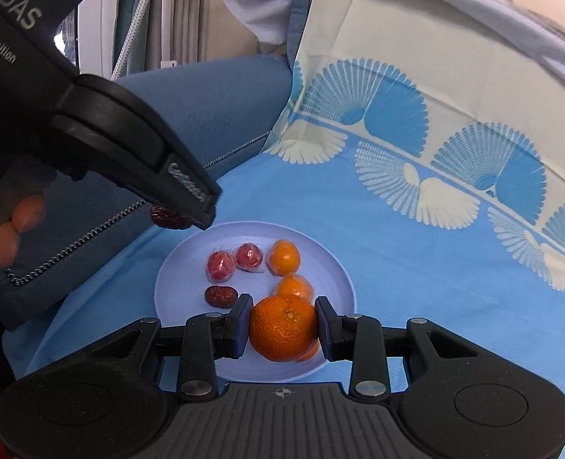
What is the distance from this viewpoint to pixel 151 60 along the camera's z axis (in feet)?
2.285

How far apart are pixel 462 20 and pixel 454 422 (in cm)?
65.3

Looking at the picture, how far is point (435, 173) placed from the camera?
53.0 centimetres

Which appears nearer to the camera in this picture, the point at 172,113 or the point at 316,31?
the point at 172,113

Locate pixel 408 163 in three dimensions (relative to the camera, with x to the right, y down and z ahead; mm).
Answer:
(252, -134, 545)

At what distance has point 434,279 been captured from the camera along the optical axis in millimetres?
355

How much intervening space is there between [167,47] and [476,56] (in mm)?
756

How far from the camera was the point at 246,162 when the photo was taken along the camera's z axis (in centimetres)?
48.8

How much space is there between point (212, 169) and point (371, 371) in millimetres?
417

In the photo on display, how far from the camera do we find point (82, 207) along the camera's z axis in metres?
0.254

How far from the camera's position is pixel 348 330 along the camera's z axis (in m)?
0.099

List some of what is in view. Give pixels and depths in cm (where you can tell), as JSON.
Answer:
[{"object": "held date", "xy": [169, 218]}, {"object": "pale plate", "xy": [337, 276], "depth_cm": 31.7}, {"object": "mandarin", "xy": [282, 328], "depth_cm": 11.8}]

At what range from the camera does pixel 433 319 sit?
30.6cm

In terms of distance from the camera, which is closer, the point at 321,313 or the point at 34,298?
the point at 321,313

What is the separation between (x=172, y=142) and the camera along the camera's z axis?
8.8cm

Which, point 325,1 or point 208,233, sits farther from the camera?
point 325,1

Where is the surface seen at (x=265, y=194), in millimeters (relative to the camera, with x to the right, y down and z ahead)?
(-27, -53, 448)

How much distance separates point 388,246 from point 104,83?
39.1 centimetres
